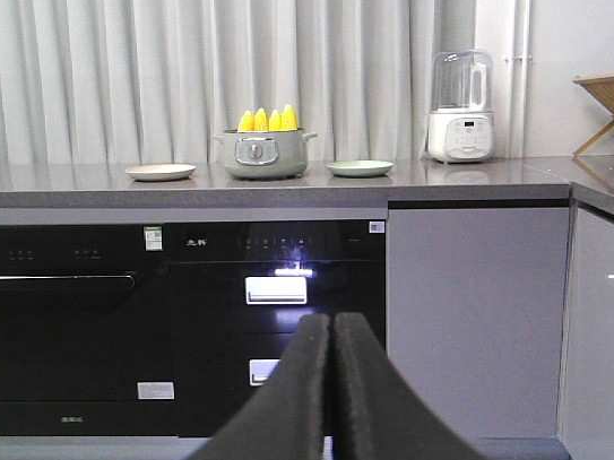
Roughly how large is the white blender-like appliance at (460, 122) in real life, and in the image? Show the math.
True size ≈ 35.1 cm
Edges: (460, 51), (460, 161)
Size in the image = 161 - 51 = 110 px
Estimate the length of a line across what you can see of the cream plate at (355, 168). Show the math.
True size ≈ 17.2 cm
Edges: (329, 168), (390, 168)
Size in the image = 390 - 329 = 61 px
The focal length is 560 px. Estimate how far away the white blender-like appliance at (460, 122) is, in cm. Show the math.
Distance = focal length * true size / size in the image = 560 * 35.1 / 110 = 178.7 cm
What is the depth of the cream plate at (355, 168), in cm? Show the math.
Distance = focal length * true size / size in the image = 560 * 17.2 / 61 = 157.9 cm
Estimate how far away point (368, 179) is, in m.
1.524
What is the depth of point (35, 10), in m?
1.970
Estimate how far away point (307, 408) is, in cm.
8.1
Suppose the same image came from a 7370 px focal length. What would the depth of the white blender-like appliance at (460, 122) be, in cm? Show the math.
Distance = focal length * true size / size in the image = 7370 * 35.1 / 110 = 2351.7 cm
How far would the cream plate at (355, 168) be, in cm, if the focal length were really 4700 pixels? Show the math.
Distance = focal length * true size / size in the image = 4700 * 17.2 / 61 = 1325.2 cm
